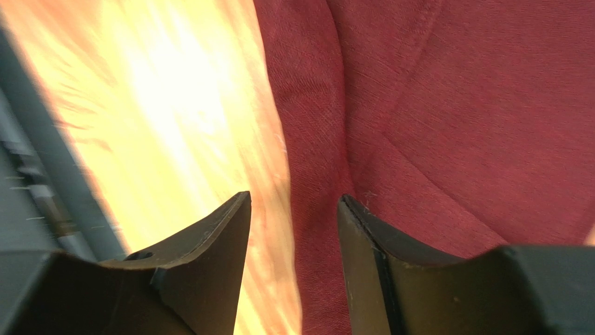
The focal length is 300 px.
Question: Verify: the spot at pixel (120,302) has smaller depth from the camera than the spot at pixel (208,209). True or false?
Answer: True.

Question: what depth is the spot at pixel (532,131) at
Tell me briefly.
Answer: The camera sees the spot at pixel (532,131) at a depth of 19.3 cm.

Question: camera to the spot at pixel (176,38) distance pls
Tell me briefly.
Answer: Seen from the camera, the spot at pixel (176,38) lies at a depth of 17.8 cm.

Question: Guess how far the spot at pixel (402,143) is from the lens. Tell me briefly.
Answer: The spot at pixel (402,143) lies at roughly 19.1 cm from the camera.

